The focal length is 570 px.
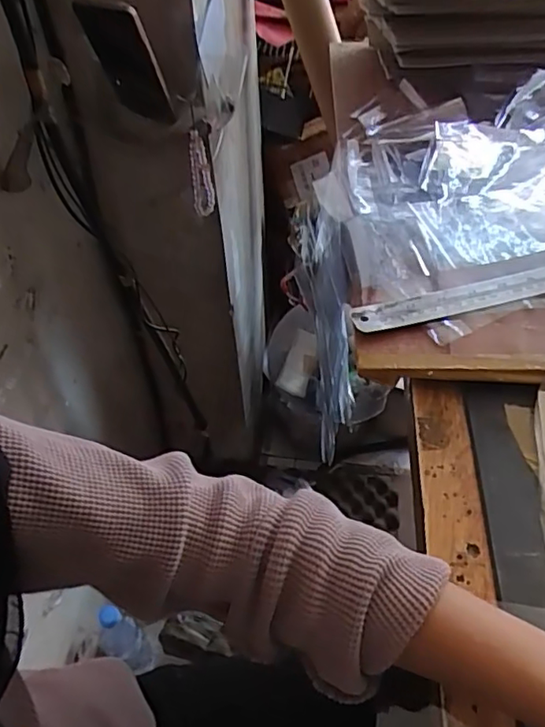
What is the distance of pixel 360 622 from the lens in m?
0.256

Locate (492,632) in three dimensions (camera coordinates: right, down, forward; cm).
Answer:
(9.7, 11.9, 24.9)

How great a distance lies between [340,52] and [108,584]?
90.8cm

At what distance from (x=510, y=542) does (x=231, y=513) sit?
0.536 ft

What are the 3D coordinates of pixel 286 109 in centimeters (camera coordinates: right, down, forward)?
(3.5, -64.3, 145.9)

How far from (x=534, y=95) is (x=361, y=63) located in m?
0.274

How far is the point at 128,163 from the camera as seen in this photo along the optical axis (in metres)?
0.799

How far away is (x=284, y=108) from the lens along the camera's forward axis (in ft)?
4.792

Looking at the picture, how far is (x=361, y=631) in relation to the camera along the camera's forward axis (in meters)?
0.257

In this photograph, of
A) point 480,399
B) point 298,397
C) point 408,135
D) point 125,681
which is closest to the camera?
point 480,399

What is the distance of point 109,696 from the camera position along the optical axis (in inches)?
16.92

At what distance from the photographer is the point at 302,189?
1367mm

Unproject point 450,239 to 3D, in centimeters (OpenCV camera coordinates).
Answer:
(14.7, -10.2, 47.3)

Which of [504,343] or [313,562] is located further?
[504,343]

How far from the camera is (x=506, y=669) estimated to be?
240 millimetres

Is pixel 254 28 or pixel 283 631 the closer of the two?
pixel 283 631

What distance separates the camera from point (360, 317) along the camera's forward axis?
0.421m

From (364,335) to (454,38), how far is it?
0.504 metres

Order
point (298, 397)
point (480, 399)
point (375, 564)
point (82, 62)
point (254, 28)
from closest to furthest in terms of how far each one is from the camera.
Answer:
point (375, 564) < point (480, 399) < point (82, 62) < point (254, 28) < point (298, 397)

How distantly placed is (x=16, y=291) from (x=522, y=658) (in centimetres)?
64.7

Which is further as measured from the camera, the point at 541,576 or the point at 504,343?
the point at 504,343

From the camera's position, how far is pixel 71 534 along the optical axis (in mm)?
251

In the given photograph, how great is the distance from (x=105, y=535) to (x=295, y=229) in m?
1.165
